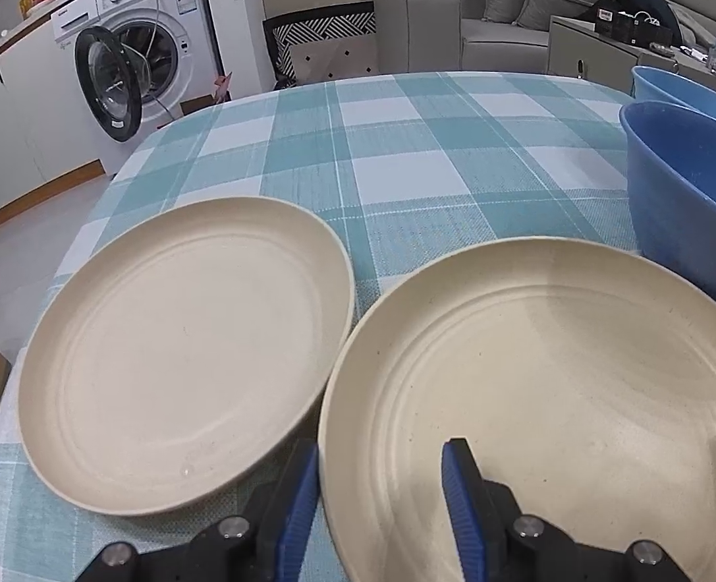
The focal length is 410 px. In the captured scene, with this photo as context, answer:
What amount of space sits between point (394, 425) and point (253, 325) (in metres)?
0.095

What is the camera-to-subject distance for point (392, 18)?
1.277m

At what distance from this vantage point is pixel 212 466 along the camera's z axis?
150mm

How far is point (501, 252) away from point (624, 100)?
48.0 cm

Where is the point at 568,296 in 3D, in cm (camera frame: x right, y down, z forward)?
(10.2, 0.1, 17.9)

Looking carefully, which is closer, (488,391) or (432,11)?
(488,391)

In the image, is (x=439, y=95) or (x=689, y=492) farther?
(x=439, y=95)

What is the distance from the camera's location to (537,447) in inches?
5.39

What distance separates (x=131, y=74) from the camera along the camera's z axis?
3.200 feet

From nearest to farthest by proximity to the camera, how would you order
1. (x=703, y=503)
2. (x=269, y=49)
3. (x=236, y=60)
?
(x=703, y=503) < (x=236, y=60) < (x=269, y=49)

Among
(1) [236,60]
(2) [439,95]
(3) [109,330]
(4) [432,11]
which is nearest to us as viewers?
(3) [109,330]

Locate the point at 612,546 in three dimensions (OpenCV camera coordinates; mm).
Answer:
(93, 90, 104)

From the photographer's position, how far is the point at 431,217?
256 mm

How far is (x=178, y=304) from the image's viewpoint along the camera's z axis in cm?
22.1

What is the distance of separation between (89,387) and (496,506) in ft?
0.699

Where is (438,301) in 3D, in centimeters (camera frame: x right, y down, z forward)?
(3.6, 0.4, 17.7)

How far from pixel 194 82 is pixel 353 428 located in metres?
1.593

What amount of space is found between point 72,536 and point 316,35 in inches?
83.18

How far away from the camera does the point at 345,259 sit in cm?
19.1

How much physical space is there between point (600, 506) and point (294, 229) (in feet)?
0.672

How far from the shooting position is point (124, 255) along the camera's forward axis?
24.0cm

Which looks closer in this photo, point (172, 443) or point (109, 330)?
point (172, 443)

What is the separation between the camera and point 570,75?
36.00 inches
